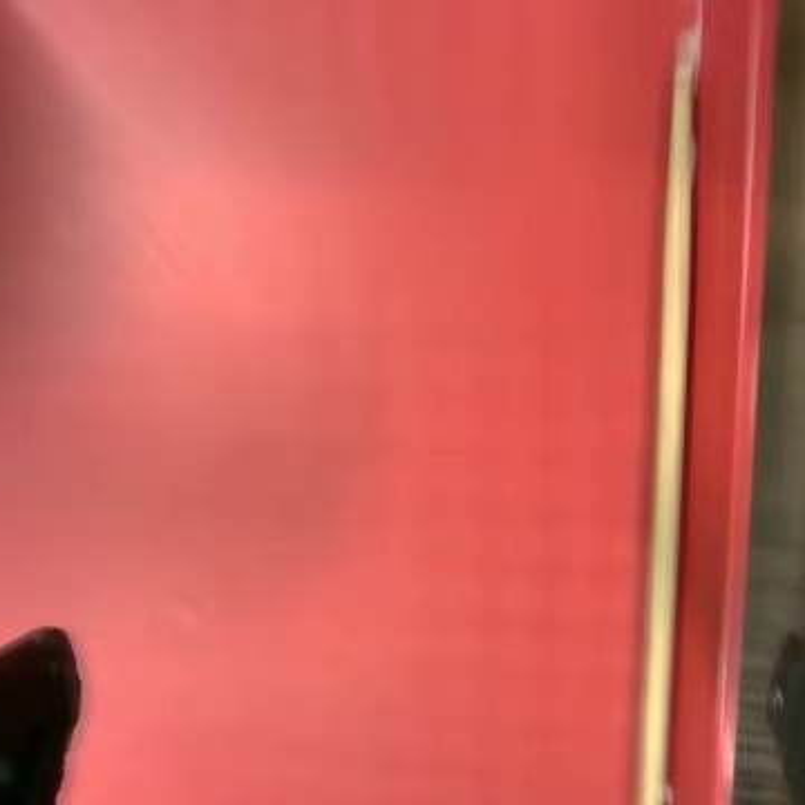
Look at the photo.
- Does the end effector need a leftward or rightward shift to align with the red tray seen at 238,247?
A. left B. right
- A.
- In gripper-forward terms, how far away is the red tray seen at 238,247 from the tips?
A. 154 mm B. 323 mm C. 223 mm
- A.
